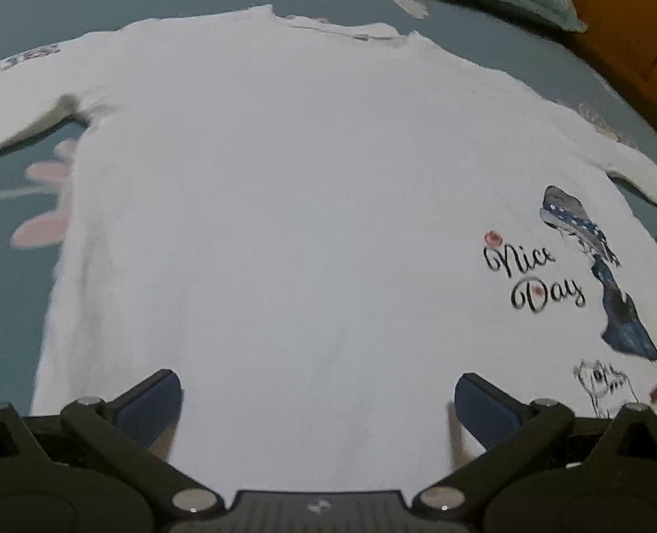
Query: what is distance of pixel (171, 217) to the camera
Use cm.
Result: It's roughly 18.7 cm from the lens.
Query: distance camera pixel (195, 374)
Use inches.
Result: Estimated at 5.7 in.
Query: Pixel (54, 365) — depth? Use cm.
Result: 12.7 cm from the camera.
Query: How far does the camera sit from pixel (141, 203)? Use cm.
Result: The camera is 18.7 cm from pixel (141, 203).
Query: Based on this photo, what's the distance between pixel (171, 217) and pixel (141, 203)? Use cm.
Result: roughly 1.8 cm
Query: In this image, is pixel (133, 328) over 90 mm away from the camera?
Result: Yes
